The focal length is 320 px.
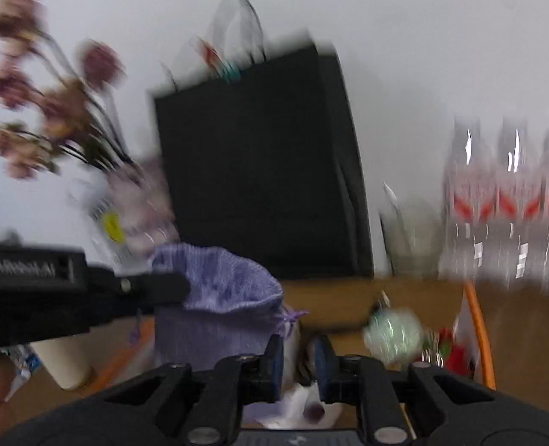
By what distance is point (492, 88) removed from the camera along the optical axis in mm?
287

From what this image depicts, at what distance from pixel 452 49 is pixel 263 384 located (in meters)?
0.390

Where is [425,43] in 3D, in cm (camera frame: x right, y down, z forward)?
(17.0, -22.0, 30.4)

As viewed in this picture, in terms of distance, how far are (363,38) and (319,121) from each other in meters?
0.154

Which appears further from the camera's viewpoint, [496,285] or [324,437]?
[496,285]

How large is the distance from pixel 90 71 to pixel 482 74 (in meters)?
0.464

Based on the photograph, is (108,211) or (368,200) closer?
(368,200)

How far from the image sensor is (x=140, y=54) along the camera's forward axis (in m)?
0.470

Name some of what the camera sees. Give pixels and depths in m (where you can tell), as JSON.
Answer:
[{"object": "clear sweet packet", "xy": [307, 407]}, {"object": "black paper bag", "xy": [263, 164], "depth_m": 0.338}, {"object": "orange-rimmed cardboard box", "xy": [479, 335], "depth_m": 0.204}, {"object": "shiny green ball", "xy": [396, 335], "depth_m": 0.254}, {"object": "pouch", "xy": [221, 301]}]

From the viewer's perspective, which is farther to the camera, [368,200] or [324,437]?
[368,200]

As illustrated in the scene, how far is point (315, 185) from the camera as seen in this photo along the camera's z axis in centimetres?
31.5

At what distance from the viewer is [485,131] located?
1.011 ft

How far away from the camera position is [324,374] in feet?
0.300

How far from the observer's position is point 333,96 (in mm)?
305

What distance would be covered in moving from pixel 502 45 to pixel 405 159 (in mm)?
202

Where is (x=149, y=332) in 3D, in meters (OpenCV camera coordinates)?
(-0.141, 0.117, 0.319)

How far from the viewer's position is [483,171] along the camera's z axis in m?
0.304

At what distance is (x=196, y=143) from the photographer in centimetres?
37.1
